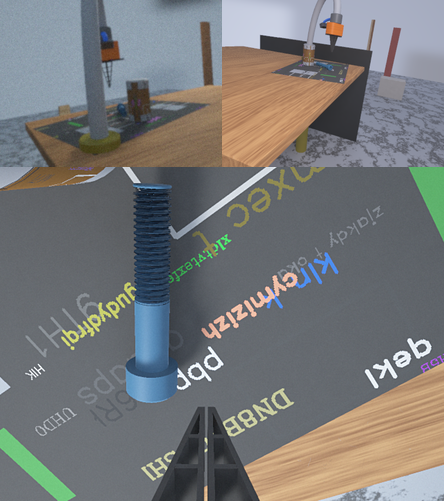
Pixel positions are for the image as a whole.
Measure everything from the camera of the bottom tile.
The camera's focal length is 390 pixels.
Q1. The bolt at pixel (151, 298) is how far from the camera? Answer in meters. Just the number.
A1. 0.207

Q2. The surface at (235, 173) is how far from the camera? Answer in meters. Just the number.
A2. 0.204

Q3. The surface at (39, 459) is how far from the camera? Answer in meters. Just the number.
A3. 0.279

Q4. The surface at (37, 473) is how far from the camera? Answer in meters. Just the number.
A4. 0.284

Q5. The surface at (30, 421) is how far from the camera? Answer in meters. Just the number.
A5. 0.266

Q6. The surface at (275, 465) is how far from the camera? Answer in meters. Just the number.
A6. 0.279

